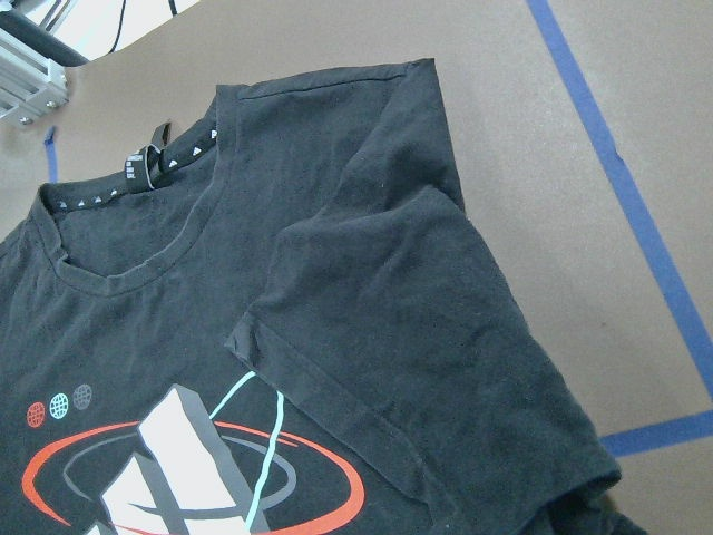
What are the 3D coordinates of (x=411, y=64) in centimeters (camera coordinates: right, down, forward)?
(3.3, -12.5, 31.8)

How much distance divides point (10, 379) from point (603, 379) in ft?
1.348

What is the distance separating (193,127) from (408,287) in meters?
0.222

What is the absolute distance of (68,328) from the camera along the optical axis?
0.382 metres

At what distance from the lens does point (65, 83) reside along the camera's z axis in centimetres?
45.4

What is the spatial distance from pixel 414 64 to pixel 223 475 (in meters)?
0.271

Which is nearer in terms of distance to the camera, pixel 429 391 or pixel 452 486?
pixel 452 486

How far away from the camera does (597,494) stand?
203 millimetres

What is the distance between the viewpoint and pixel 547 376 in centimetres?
21.4

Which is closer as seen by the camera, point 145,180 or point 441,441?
point 441,441

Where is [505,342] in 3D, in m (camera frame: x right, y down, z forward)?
(0.065, 0.034, 0.227)

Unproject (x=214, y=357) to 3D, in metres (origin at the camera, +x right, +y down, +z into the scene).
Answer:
(-0.090, 0.057, 0.323)

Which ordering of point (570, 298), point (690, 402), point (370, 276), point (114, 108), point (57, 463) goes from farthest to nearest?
1. point (114, 108)
2. point (57, 463)
3. point (370, 276)
4. point (570, 298)
5. point (690, 402)

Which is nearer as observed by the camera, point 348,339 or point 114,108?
point 348,339

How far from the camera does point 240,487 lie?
29.3 centimetres

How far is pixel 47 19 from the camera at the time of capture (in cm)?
63.1

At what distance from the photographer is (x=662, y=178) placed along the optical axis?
252 millimetres

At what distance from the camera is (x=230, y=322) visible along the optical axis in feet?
1.066

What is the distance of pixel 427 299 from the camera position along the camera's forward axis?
256mm

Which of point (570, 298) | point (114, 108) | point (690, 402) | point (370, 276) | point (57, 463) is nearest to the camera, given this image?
point (690, 402)

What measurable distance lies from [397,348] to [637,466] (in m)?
0.118

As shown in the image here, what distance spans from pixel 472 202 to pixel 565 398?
120 mm

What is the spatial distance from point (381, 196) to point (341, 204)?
2.7 cm
